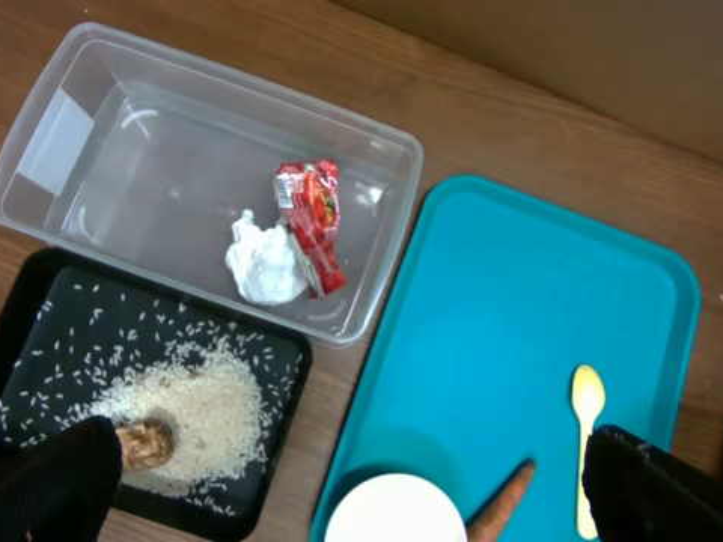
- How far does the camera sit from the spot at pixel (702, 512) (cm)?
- 6.6 centimeters
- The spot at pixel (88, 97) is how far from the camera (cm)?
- 44.6 centimeters
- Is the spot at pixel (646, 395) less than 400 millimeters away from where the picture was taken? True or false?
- false
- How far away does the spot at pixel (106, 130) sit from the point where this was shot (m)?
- 0.479 meters
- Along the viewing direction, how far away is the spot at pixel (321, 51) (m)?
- 0.534 meters
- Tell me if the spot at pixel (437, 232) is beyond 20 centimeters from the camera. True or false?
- true
